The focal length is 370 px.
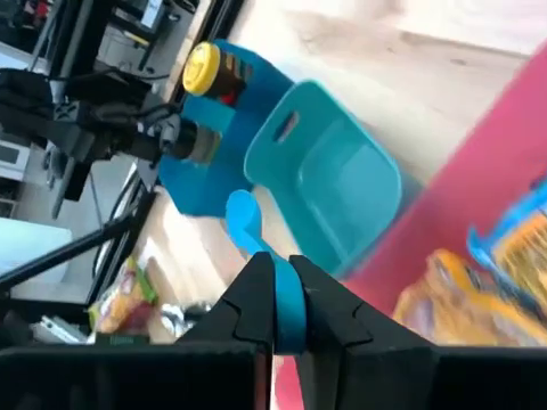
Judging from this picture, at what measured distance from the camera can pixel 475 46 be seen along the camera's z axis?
266 millimetres

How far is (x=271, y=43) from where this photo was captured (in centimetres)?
46.3

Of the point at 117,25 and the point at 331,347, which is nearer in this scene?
the point at 331,347

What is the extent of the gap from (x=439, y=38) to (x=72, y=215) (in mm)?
4473

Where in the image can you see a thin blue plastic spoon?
[250, 232]

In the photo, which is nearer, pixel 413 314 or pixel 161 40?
pixel 413 314

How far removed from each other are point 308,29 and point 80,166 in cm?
86.2

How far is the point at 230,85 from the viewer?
1.179 feet

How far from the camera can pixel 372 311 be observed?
0.071m

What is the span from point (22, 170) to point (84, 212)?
130.6 centimetres

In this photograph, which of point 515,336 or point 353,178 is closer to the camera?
point 515,336

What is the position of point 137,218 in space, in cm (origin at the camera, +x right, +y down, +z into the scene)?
(-24.1, 2.3, 63.7)

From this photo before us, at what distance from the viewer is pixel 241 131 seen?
380 mm

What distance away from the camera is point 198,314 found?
1.354 feet

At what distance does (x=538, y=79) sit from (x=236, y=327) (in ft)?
0.623

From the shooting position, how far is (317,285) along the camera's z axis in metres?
0.083

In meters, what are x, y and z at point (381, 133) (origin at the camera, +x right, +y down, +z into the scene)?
(0.087, -0.058, 0.309)

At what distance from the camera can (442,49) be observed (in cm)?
28.4
